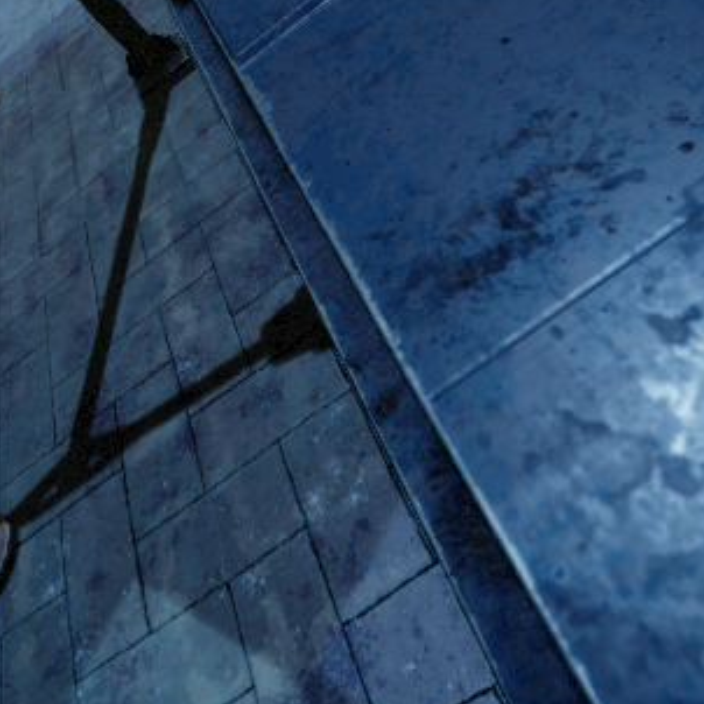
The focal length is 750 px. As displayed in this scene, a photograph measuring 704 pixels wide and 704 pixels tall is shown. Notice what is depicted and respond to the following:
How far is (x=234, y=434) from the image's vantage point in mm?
3652

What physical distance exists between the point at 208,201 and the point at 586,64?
12.7 ft

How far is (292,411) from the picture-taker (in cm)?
354

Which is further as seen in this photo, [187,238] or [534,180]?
[187,238]

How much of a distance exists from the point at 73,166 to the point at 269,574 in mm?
3855

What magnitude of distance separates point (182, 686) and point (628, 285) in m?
2.95

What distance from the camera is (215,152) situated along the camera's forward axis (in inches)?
188

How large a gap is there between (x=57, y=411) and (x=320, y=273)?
3343 millimetres

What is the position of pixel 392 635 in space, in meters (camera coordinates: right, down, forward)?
(0.13, 0.95, 2.90)

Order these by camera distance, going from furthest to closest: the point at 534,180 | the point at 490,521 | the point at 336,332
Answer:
1. the point at 336,332
2. the point at 534,180
3. the point at 490,521

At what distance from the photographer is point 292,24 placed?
1.32 m

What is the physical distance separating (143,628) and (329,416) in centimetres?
119

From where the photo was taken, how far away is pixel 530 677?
1.04m

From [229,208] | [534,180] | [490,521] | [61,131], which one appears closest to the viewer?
[490,521]

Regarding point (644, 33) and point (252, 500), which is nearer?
point (644, 33)

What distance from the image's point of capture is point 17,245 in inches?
217

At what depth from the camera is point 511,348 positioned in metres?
0.82

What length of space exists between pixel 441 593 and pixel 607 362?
2.26m

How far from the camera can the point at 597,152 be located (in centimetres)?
87

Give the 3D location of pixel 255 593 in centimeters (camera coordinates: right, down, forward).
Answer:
(-40, 92, 324)

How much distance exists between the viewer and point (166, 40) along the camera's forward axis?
215 inches

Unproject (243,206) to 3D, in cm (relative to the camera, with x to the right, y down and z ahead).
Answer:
(-66, -90, 438)

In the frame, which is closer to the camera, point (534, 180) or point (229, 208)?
point (534, 180)
